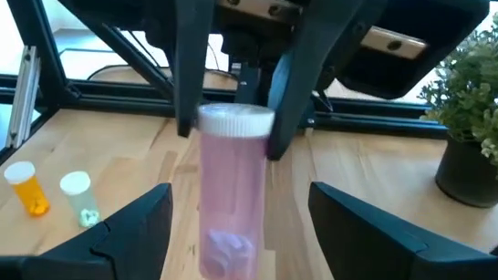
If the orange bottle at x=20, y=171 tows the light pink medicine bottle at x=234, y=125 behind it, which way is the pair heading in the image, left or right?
left

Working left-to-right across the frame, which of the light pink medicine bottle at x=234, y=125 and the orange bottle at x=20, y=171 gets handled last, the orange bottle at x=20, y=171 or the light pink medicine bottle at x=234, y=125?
the light pink medicine bottle

